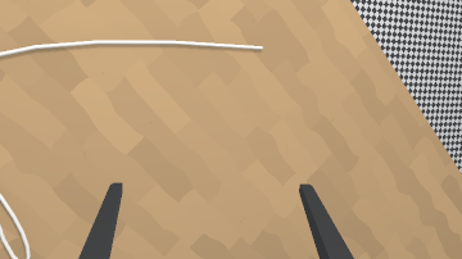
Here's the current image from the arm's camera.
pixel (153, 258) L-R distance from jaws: 5 cm left.
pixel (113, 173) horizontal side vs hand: Left.
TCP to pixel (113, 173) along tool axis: 19 cm.
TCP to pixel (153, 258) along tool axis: 17 cm.
